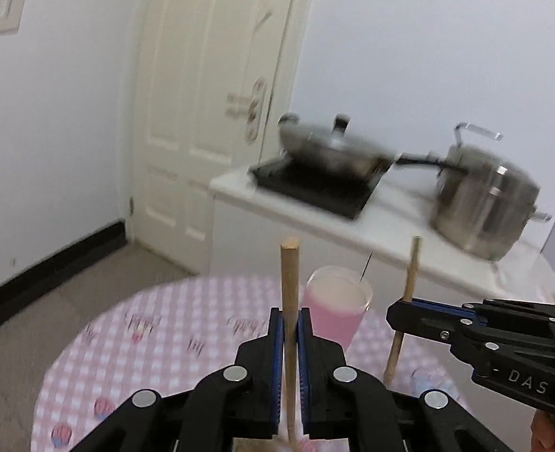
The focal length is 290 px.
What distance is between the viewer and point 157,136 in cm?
135.0

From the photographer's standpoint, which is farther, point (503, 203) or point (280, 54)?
point (280, 54)

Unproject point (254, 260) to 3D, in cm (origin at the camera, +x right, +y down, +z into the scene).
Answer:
(-5.4, 7.9, 69.0)

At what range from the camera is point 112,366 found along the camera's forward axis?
0.29m

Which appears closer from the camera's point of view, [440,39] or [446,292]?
[446,292]

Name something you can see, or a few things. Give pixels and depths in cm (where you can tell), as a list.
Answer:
- lidded pan (331, 150): 63.7 cm
- white door (212, 107): 115.8 cm
- white counter (336, 231): 57.9 cm
- round pink checked table (107, 369): 28.5 cm
- wooden chopstick (289, 279)
- steel pot (483, 207): 54.8 cm

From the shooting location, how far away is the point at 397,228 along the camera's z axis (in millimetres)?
644

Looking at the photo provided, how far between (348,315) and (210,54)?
117.5cm

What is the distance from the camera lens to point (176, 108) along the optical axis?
48.81 inches

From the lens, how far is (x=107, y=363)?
0.965ft

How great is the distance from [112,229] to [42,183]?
0.60m

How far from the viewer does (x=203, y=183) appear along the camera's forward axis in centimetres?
131.9

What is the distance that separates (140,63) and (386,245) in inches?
56.82

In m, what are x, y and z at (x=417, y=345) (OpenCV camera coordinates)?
(0.225, 0.190, 0.408)

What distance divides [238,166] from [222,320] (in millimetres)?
890

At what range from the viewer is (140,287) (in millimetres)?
1378

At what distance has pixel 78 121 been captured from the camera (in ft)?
3.84
